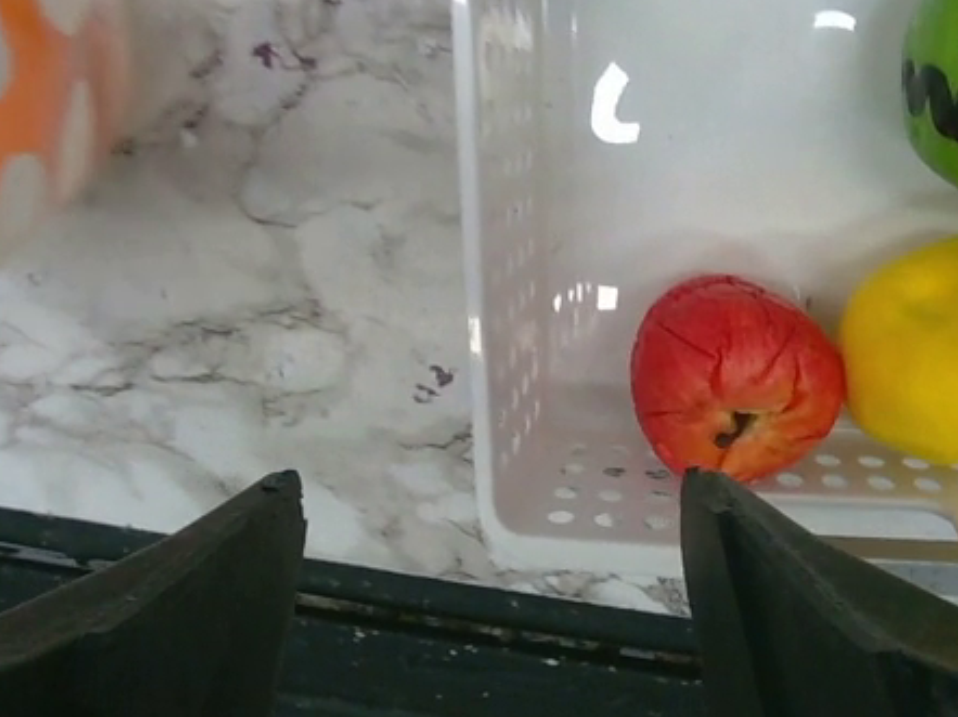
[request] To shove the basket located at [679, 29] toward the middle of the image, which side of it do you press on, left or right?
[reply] Right.
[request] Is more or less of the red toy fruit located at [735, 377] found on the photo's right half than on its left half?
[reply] More.
